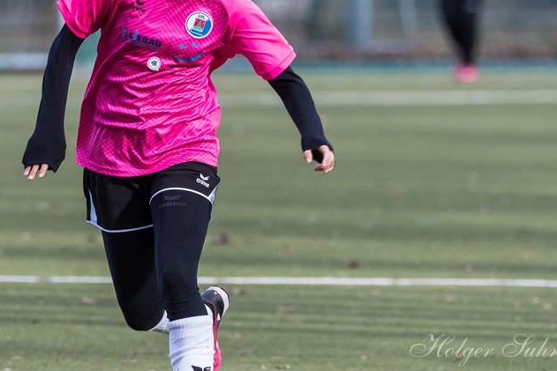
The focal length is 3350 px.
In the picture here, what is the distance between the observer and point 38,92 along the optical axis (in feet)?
134

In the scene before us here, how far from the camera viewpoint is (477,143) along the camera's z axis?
96.3 ft

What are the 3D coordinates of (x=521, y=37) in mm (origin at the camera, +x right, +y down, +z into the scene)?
(3538, -2162, 48891)

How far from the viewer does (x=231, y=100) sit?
3846cm

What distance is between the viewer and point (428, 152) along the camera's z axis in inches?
1111

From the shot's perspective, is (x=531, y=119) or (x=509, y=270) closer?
(x=509, y=270)

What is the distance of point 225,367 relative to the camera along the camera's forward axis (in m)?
13.0

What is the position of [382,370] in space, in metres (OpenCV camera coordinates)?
(0.40, 0.72, 12.96)

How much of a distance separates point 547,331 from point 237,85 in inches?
1142

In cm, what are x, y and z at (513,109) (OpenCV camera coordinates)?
(247, -80, 3531)

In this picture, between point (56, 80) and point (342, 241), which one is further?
point (342, 241)

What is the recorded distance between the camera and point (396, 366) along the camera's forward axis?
1311 cm

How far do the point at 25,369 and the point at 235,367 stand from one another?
0.82m

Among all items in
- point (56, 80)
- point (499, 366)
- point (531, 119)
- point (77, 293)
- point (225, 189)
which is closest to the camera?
point (56, 80)

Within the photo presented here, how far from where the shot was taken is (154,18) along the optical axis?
10.4 meters

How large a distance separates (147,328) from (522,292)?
17.9ft

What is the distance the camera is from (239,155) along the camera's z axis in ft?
91.3

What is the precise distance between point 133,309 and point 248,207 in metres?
11.3

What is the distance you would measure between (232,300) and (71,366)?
2.95m

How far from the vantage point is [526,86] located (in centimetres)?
4142

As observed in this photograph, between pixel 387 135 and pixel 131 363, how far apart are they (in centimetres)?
1774

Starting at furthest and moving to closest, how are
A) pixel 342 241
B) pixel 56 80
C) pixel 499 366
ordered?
pixel 342 241 → pixel 499 366 → pixel 56 80

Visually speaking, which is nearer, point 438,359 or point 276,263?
point 438,359
